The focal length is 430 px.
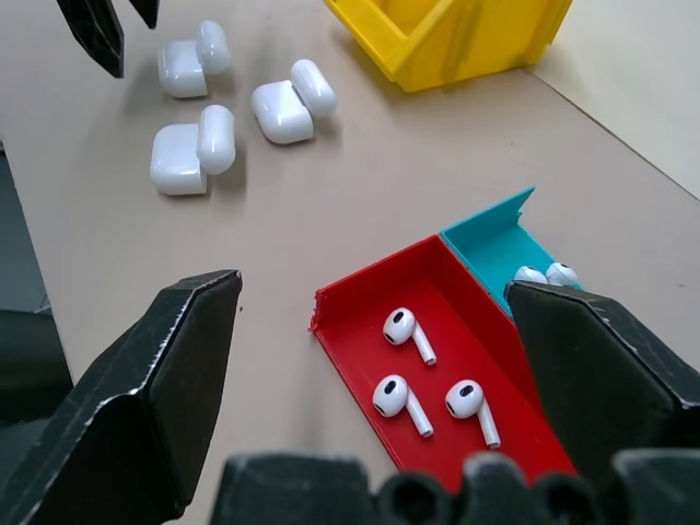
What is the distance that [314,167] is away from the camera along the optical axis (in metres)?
0.273

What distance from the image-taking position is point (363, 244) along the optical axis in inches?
9.49

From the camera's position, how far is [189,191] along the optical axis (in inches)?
9.63

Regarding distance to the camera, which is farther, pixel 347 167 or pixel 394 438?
pixel 347 167

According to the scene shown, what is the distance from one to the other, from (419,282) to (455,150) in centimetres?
11.6

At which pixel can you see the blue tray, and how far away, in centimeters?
[494,234], 24.7 centimeters

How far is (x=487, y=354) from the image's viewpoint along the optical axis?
20.4 centimetres

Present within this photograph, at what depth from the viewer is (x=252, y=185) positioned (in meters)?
0.261

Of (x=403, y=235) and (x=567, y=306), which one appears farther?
(x=403, y=235)

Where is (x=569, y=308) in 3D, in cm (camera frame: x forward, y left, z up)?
(7.7, -4.0, -0.9)

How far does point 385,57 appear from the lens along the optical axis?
0.975ft

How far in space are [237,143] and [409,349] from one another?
17.2 cm

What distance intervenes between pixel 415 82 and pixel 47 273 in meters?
0.262

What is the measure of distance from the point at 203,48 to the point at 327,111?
99mm

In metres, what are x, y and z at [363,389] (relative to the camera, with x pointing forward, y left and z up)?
(0.191, -0.008, -0.057)

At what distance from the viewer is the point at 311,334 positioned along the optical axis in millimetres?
209

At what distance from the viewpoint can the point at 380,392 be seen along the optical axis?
0.596 feet

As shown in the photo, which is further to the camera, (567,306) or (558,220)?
(558,220)
